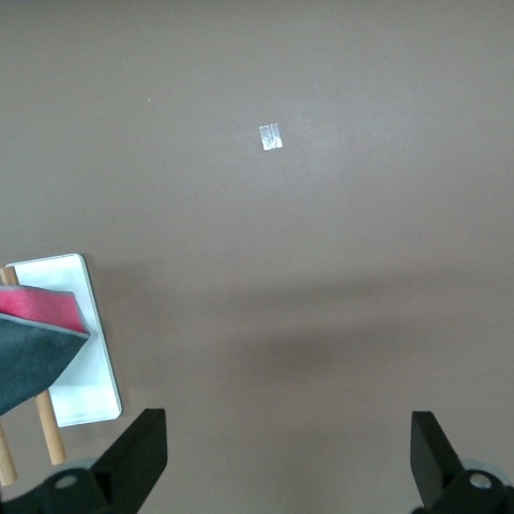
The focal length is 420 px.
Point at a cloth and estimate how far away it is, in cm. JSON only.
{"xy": [29, 331], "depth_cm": 46.1}
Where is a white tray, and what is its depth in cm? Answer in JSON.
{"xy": [84, 393], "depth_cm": 58.5}
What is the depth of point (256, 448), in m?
0.601
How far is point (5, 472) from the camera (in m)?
0.460
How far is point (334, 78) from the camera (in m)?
0.523
